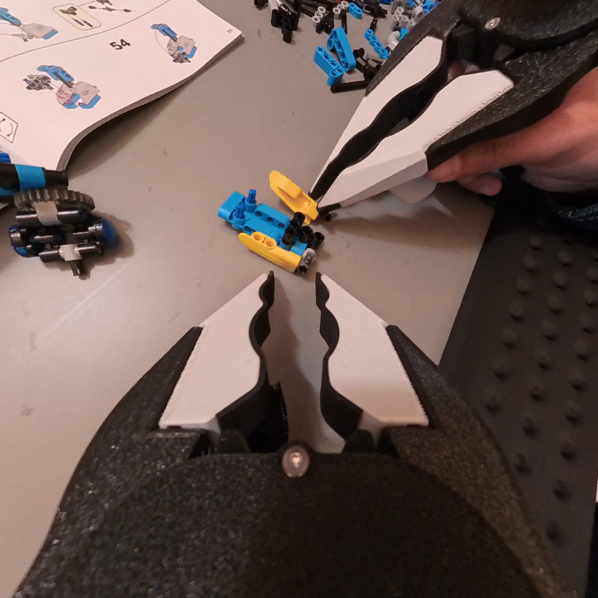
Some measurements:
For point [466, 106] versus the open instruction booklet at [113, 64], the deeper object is the open instruction booklet at [113, 64].
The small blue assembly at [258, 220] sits 157mm from the camera.
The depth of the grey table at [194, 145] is 169mm.
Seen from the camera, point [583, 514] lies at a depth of 135mm.
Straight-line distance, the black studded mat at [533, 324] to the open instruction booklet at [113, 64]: 324mm.
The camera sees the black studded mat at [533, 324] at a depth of 168mm.
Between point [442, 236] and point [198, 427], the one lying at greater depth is point [442, 236].
